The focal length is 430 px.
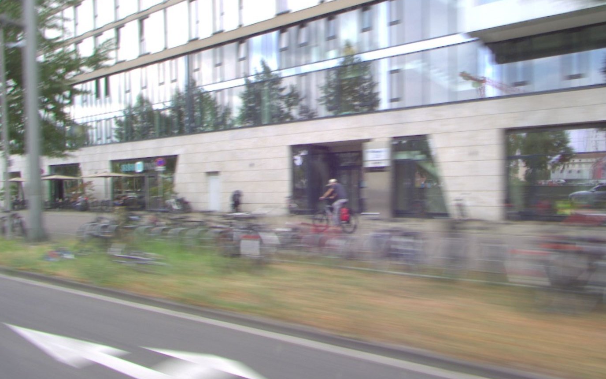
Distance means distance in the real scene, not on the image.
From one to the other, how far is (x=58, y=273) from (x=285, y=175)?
52.6ft

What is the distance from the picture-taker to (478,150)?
17367mm

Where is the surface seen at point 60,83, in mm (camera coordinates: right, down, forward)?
(-9364, -3984, 17862)

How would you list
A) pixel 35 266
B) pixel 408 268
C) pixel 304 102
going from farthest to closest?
pixel 304 102, pixel 35 266, pixel 408 268

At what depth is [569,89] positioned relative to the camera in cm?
1542

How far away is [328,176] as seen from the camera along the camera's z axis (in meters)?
24.4

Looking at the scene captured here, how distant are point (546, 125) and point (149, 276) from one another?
15001 millimetres

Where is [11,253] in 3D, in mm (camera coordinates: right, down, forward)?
(-6639, 1410, 10570)

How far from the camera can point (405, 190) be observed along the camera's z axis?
2052 centimetres

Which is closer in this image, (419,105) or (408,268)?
(408,268)

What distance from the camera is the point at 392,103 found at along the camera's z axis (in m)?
20.5

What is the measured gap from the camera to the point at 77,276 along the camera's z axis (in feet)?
25.4

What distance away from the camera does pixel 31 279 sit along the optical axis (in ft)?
28.3

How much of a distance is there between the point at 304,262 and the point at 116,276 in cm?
322

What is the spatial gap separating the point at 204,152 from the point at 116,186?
1095 centimetres

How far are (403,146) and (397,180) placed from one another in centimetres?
189

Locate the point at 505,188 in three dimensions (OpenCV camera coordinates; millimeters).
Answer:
(8350, -51, 17124)

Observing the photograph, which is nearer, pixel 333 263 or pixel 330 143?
pixel 333 263

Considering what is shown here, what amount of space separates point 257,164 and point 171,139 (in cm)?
817

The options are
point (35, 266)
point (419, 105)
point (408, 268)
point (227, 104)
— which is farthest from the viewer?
point (227, 104)

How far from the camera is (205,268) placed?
26.1 feet

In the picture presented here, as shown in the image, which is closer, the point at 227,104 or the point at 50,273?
the point at 50,273

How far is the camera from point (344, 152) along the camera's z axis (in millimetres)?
24434
